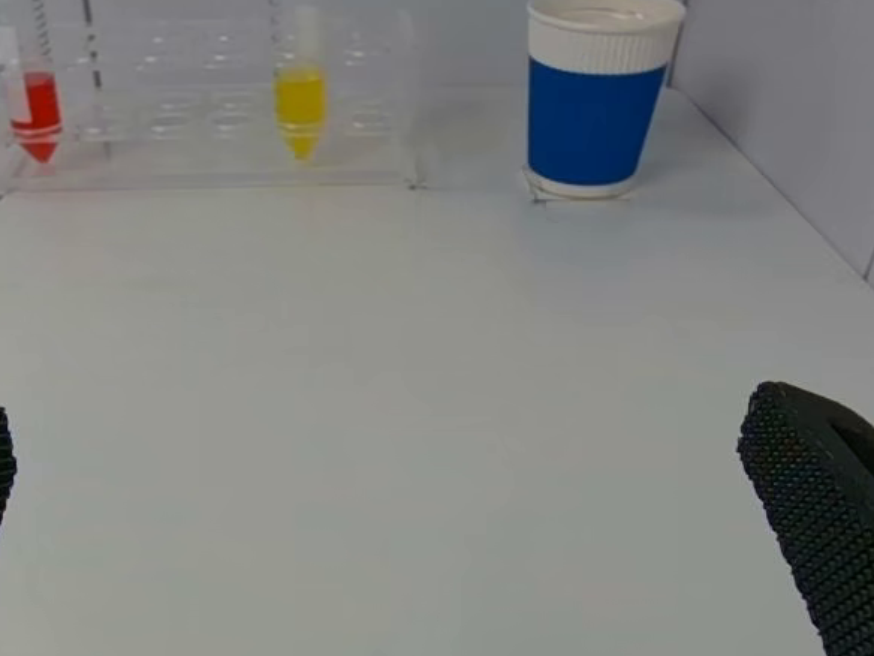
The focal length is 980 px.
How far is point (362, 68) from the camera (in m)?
0.52
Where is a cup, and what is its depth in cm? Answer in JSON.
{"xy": [603, 29], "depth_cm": 46.0}
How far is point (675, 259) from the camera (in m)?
0.47
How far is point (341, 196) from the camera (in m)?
0.53
